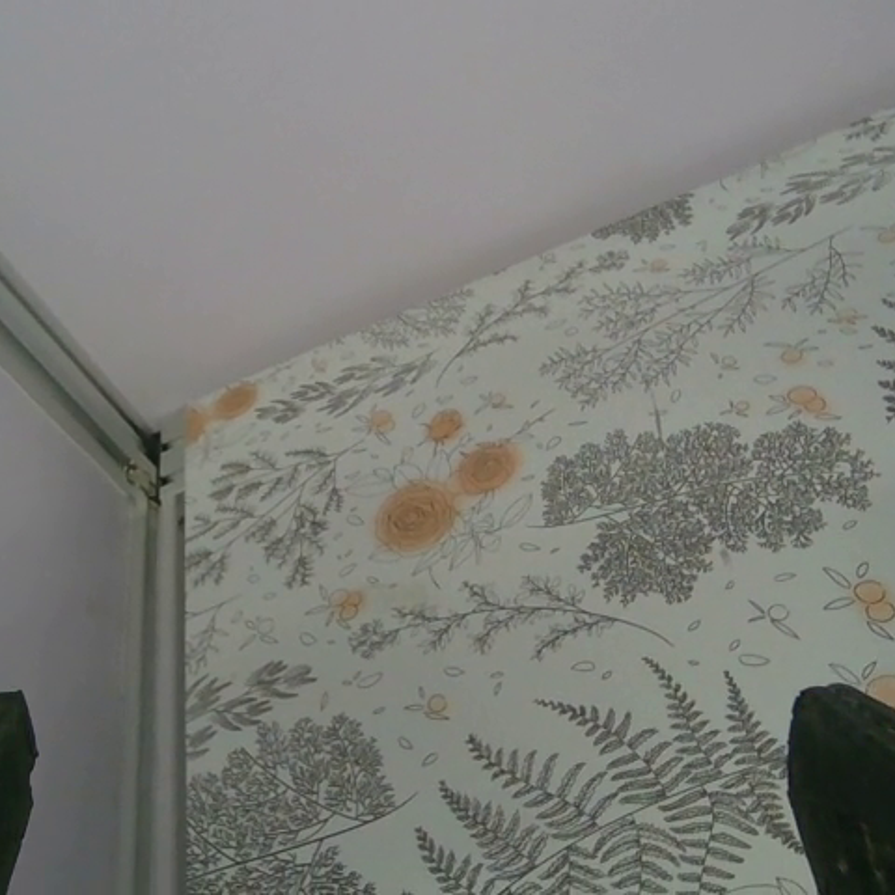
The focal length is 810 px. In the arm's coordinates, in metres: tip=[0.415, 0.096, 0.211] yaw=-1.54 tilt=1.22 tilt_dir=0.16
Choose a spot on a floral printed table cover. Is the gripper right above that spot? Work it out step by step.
Floral printed table cover: at (752, 457)
Spot straight below the gripper: below the picture
Gap right in the picture ≈ 0.083 m
Gap up in the picture ≈ 0.188 m
Picture right, in the arm's axes = (cos(yaw), sin(yaw)) = (cos(-1.54), sin(-1.54)) = (0.031, -1.000)
Picture up, in the arm's axes = (-sin(yaw), cos(yaw)) = (1.000, 0.031)
Move = gap right · picture right + gap up · picture up = 0.083 · (0.031, -1.000) + 0.188 · (1.000, 0.031) = (0.191, -0.077) m
New position = tip + move = (0.415, 0.096) + (0.191, -0.077) = (0.606, 0.019) m
Distance to move = √(0.191² + (-0.077)²) = 0.206 m
Lined up (within 0.02 m)? 0.206 ≥ 0.02, so no
